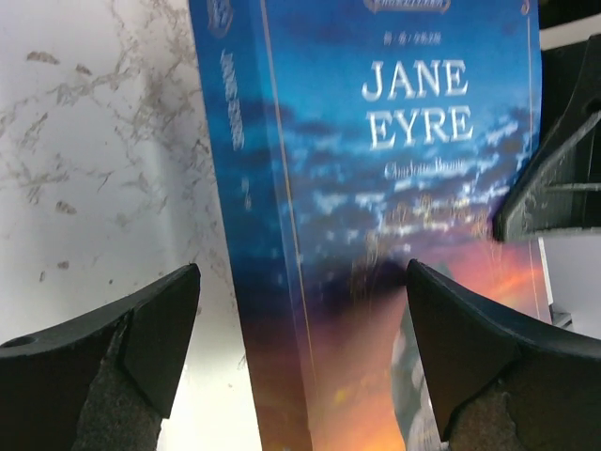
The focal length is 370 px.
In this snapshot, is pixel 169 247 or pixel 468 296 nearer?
pixel 468 296

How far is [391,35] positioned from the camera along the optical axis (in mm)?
136

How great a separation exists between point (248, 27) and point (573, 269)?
0.83m

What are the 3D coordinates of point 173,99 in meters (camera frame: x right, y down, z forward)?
(-0.097, -0.093, 0.267)

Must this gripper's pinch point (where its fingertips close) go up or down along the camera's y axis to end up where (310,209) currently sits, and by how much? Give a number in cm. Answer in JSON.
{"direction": "up", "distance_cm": 2.4}

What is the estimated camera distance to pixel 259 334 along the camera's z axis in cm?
12.4

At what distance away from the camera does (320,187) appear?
124mm

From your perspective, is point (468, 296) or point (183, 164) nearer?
point (468, 296)

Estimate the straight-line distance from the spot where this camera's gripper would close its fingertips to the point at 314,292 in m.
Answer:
0.03

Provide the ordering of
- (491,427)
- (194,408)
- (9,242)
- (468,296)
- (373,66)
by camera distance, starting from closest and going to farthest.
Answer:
1. (491,427)
2. (468,296)
3. (373,66)
4. (9,242)
5. (194,408)

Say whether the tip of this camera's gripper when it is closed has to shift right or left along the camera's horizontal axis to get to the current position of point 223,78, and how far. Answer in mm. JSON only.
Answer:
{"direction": "left", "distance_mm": 25}

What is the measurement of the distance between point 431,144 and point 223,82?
0.09m

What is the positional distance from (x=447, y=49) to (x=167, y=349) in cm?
15.4

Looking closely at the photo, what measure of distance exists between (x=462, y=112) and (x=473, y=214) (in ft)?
0.15

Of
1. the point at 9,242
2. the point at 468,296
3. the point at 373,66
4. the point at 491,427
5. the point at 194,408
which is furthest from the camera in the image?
the point at 194,408

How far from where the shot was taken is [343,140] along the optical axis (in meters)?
0.13

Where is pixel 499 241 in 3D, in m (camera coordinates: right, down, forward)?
(0.089, 0.007, 0.169)

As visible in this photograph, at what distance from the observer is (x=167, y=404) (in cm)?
11.6

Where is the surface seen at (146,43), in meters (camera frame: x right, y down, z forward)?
(-0.114, -0.131, 0.260)

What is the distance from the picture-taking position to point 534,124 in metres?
0.18

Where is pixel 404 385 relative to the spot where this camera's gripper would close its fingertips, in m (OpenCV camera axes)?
(0.042, 0.047, 0.003)

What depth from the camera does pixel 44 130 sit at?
21.5 cm

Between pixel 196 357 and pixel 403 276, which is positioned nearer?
pixel 403 276

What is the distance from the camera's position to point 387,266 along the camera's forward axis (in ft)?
0.47

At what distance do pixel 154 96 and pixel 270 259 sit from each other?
0.20 metres

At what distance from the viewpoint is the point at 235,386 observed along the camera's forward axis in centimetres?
27.1

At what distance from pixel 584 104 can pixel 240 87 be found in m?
0.17
